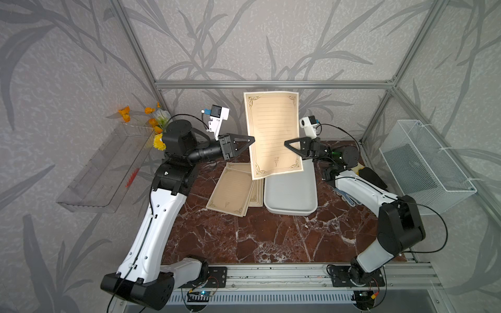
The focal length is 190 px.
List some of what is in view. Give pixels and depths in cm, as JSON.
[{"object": "right circuit board with wires", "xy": [364, 300], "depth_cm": 72.6}]
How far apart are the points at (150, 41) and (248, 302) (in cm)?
112.3
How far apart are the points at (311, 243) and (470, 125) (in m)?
0.706
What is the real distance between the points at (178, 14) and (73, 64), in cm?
40.7
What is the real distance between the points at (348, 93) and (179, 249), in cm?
111.6
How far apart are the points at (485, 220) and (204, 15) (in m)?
1.203
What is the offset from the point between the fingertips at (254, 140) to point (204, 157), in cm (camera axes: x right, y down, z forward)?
-12.8, 4.6, -5.1
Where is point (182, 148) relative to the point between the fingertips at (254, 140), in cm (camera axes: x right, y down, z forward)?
-16.0, 2.5, -11.3
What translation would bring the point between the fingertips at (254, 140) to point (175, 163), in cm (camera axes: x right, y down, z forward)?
-19.2, 6.2, -7.3
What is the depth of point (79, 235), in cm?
60.2
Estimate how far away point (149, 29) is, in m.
0.796
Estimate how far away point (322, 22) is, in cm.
78.1
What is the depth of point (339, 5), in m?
0.737
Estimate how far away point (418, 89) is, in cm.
84.2
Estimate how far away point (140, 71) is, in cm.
87.8
